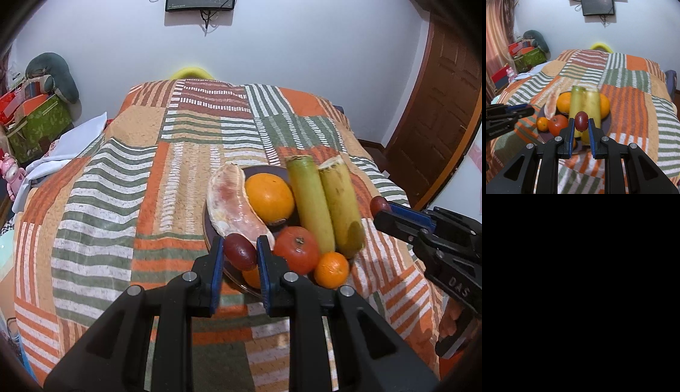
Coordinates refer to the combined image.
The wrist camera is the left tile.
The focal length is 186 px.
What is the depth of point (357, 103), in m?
1.30
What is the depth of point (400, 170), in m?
1.45
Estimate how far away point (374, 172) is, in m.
0.34
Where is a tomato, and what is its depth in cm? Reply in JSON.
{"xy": [296, 250], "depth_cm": 15.3}
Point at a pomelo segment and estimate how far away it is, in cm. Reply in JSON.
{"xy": [233, 206], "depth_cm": 18.6}
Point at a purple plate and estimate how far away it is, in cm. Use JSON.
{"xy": [231, 274], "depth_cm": 15.3}
